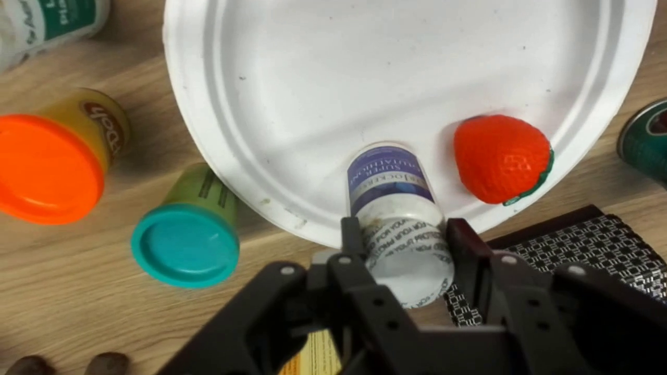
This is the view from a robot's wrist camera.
point x=528, y=206 depth value: 230 millimetres
closer to viewer point x=181, y=232 vs point x=264, y=275: Point x=264, y=275
point x=489, y=323 distance to camera: 125 millimetres
measured depth of point x=407, y=304: 159 millimetres
dist point x=528, y=206 to point x=564, y=35: 96 millimetres
point x=29, y=212 camera distance: 170 millimetres
camera depth of point x=564, y=35: 189 millimetres
